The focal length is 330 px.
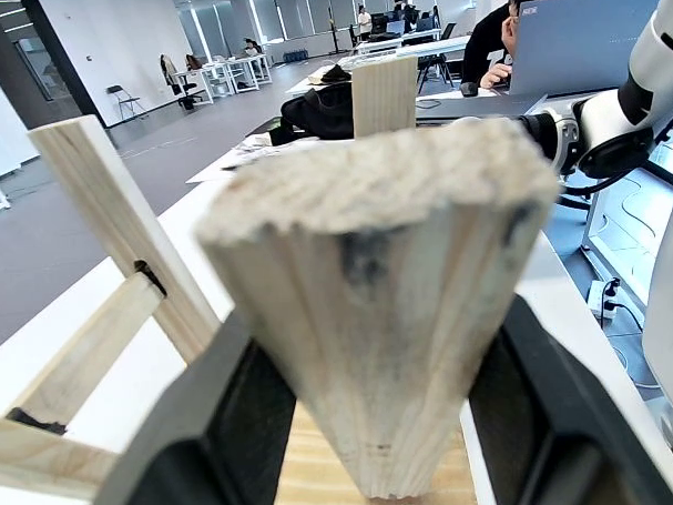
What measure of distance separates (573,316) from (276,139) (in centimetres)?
78.3

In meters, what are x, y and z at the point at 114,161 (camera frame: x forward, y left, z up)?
(0.177, 0.108, 0.044)

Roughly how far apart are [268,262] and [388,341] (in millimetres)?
26

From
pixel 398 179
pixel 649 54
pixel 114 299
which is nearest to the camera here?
pixel 398 179

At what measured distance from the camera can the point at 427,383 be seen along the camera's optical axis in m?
0.068

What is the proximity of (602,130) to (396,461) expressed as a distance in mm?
399

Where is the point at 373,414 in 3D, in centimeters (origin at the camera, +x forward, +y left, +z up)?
(7.5, -0.9, -3.8)

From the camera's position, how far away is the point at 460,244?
0.051 m

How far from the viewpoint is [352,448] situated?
89 mm

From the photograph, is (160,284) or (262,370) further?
(160,284)

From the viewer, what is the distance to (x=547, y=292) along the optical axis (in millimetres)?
343

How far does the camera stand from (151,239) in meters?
0.193

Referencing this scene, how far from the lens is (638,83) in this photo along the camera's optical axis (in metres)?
0.300

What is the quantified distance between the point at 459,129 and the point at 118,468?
3.11 inches

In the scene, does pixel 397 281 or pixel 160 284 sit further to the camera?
pixel 160 284

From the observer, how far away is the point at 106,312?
180 millimetres

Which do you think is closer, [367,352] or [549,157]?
[367,352]

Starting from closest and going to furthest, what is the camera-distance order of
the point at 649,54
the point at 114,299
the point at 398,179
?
the point at 398,179
the point at 114,299
the point at 649,54

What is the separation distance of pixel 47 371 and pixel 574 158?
467 millimetres

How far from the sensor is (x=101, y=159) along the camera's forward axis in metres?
0.172

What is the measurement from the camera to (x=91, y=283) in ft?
1.681

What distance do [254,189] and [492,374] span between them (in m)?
0.056

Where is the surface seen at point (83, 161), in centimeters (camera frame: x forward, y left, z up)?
(17.3, 11.9, 4.2)
